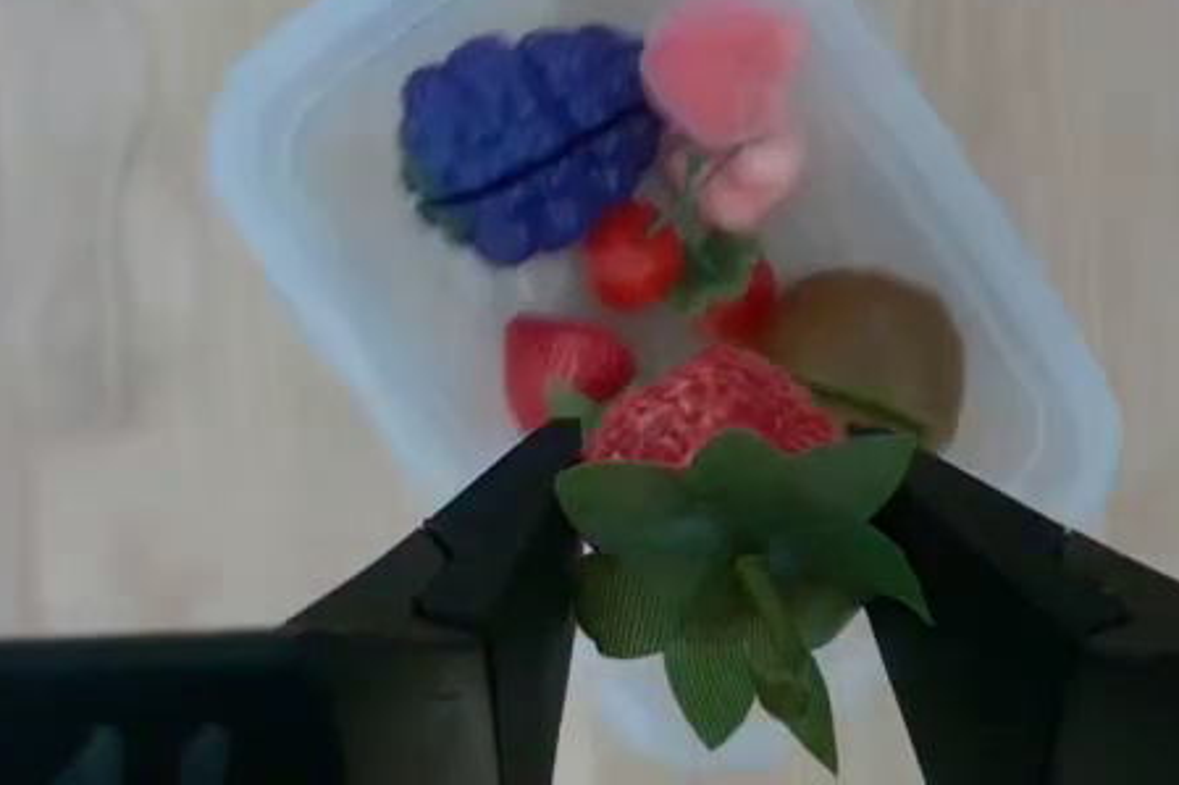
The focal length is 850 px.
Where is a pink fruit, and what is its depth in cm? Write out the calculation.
Location: (720, 64)
Edges: (647, 42), (786, 91)
Apparent size = sqrt((786 - 647)^2 + (91 - 42)^2) = 147 px
Real size ≈ 3.0 cm
Depth = focal length * real size / apparent size = 850 * 3.0 / 147 = 17.3 cm
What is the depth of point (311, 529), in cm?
21.9
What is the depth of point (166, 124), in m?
0.21
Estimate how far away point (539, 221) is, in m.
0.18
